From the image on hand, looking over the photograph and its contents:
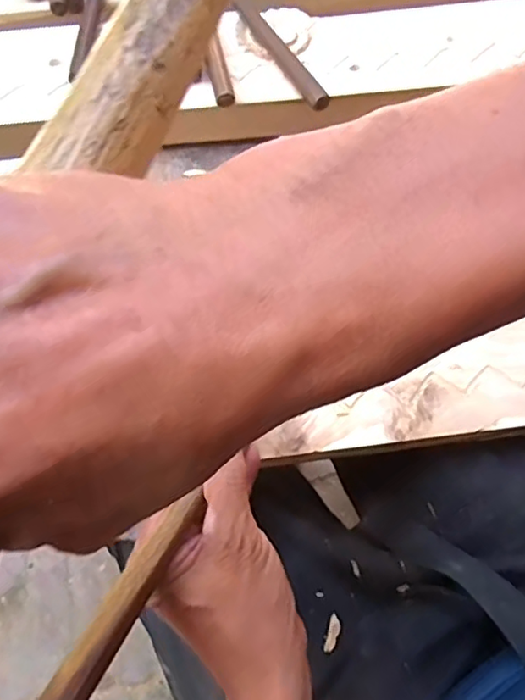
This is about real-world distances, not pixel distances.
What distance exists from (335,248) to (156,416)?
0.168ft

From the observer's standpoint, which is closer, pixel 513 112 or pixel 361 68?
pixel 513 112

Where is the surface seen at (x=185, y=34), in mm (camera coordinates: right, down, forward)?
(-22, -92, 168)

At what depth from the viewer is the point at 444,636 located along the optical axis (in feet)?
1.238

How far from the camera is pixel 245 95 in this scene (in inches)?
20.65

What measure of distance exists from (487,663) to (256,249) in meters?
0.357

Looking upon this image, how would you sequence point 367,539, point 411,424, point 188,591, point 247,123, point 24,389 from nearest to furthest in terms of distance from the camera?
1. point 24,389
2. point 188,591
3. point 411,424
4. point 367,539
5. point 247,123

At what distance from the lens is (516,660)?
0.359 meters

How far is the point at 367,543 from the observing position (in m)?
0.471

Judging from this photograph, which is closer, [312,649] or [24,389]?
[24,389]

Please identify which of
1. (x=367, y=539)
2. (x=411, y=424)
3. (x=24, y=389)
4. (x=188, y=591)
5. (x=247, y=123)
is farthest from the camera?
(x=247, y=123)

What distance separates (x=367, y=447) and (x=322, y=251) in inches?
12.04

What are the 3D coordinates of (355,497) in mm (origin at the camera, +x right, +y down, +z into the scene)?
(82, 130, 526)

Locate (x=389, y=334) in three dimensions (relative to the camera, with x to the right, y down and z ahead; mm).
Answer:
(27, -3, 125)

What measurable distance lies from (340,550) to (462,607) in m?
0.100

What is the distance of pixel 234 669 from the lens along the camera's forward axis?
11.78 inches

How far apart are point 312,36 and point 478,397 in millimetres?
377

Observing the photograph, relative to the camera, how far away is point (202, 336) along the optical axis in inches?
4.79

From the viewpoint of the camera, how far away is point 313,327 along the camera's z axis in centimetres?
12.2

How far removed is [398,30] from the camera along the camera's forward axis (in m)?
0.550

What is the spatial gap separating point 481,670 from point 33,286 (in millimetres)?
375

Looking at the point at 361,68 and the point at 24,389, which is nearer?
the point at 24,389

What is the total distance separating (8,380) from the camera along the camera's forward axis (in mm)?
114
